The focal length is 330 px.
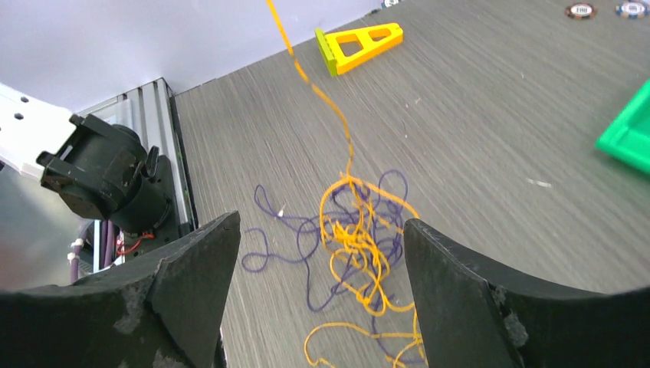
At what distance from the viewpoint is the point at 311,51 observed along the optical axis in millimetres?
574

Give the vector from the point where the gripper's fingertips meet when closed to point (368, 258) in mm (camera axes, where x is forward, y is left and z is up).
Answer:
(198, -46, -60)

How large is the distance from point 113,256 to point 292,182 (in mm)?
248

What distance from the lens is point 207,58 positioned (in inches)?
24.59

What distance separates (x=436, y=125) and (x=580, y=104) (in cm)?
17.4

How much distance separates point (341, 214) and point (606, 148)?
282mm

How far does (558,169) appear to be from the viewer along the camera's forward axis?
0.36 meters

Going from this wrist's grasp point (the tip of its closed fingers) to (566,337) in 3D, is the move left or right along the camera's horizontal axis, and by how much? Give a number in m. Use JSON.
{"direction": "right", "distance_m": 0.042}

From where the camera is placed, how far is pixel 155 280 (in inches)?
3.05

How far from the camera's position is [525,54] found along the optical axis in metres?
0.47

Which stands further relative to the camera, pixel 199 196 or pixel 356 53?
pixel 356 53

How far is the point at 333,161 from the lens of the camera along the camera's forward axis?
1.412 feet

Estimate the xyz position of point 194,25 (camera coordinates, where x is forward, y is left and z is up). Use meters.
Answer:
(0.574, 0.232, 0.278)

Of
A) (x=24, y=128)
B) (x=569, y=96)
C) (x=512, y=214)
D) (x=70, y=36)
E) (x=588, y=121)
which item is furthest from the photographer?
(x=70, y=36)

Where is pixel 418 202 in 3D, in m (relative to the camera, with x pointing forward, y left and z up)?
(0.373, -0.104, -0.019)

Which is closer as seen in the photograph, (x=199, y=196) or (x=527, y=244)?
(x=527, y=244)

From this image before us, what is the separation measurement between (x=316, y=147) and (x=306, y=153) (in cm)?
1.7

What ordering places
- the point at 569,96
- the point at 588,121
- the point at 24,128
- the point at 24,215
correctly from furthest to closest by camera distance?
the point at 24,215 > the point at 569,96 > the point at 588,121 > the point at 24,128

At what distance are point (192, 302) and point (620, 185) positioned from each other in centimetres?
42.1

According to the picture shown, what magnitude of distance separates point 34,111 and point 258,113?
27.2 cm

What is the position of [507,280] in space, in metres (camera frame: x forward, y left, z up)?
(0.077, -0.042, -0.022)

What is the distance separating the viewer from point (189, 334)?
0.317 ft

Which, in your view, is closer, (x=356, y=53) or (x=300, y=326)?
(x=300, y=326)

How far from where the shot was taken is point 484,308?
7.4 centimetres

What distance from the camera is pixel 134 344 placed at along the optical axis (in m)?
0.07

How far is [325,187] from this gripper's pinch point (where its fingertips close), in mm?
261

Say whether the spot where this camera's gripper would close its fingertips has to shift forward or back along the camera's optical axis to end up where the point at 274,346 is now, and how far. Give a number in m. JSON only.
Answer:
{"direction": "forward", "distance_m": 0.168}
